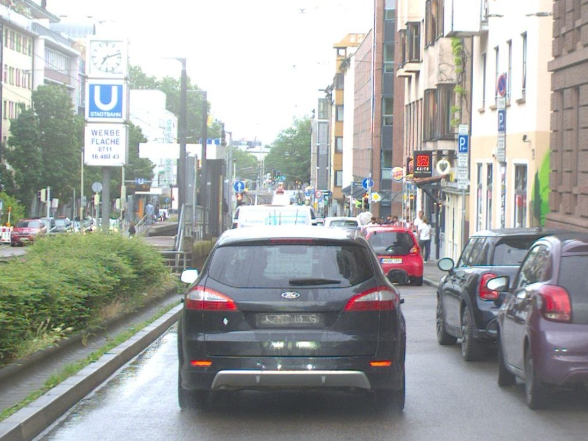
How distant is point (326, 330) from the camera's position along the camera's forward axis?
14.8m

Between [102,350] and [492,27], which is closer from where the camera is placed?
[102,350]

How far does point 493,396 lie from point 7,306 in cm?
479

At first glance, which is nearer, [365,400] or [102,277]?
[365,400]

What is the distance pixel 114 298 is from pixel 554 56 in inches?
864

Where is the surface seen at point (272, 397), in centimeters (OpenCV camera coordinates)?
(-17, 134, 1531)

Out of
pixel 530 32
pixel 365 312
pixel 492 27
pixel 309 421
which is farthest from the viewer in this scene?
pixel 492 27

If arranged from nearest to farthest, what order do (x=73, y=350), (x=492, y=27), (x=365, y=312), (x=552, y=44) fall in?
(x=365, y=312) → (x=73, y=350) → (x=552, y=44) → (x=492, y=27)

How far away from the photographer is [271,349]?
14855 millimetres

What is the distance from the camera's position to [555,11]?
45.4m

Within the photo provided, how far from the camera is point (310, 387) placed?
14767mm

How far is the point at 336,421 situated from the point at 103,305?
947 centimetres

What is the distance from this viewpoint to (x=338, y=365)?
580 inches

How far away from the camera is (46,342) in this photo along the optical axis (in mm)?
19527

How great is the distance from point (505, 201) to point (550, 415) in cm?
3997

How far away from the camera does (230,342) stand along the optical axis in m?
15.0

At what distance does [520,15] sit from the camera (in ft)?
174

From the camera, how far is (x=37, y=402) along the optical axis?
1537 cm

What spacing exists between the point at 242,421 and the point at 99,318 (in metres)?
8.61

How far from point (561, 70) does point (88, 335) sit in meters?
27.1

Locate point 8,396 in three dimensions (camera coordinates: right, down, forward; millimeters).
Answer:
(-2176, 1335, 15386)

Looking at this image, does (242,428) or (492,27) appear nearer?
(242,428)

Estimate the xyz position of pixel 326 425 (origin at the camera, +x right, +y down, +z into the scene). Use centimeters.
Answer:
(25, 157, 1555)
